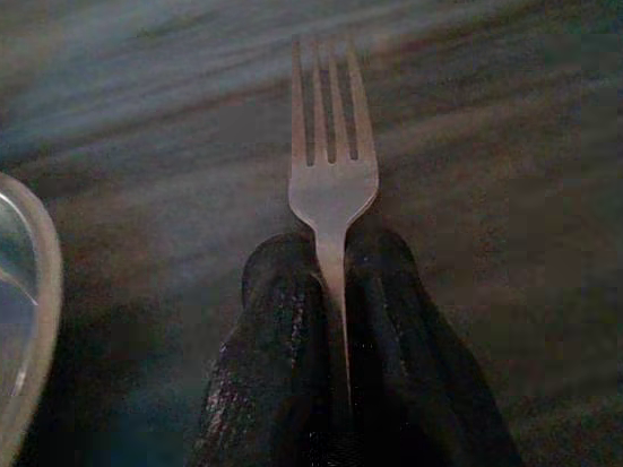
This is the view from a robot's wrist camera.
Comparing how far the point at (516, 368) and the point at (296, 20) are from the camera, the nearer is the point at (516, 368).
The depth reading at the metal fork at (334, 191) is 11.8 centimetres.
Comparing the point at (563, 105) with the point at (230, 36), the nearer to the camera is the point at (563, 105).
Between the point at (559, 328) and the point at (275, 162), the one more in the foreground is the point at (559, 328).
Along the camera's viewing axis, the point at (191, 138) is 14.3 centimetres out.
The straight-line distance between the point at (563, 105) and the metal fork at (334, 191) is 6.5 centimetres.
